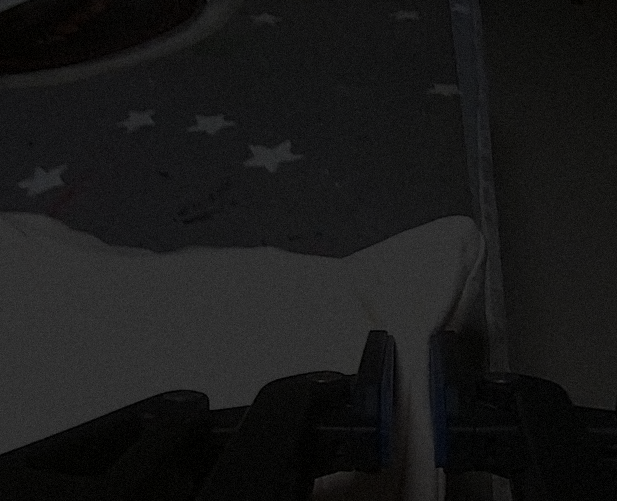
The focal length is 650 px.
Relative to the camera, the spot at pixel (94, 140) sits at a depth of 36.0 cm.
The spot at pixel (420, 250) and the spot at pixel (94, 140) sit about 25.0 cm from each other.
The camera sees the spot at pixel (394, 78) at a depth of 41.0 cm.
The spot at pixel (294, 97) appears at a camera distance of 39.1 cm.
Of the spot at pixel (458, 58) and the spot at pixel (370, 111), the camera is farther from the spot at pixel (458, 58).
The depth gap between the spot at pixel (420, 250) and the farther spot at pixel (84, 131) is 19.5 cm.
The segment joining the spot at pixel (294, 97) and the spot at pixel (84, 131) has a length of 13.0 cm.
